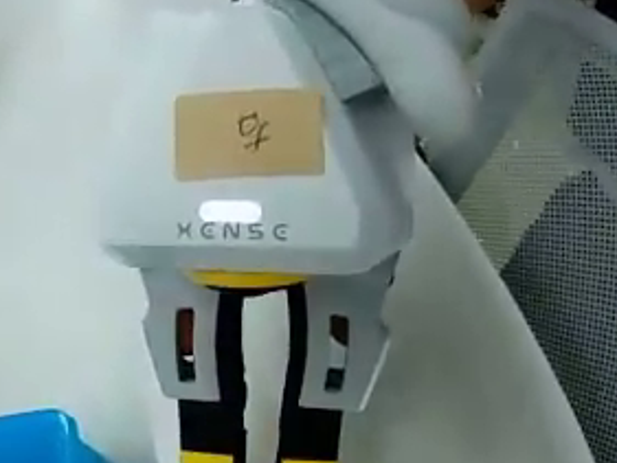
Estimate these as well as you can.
Measured from the camera, the tan sticker is 7.6 cm away.
A ruler laid along the tan sticker would read about 2.5 cm.
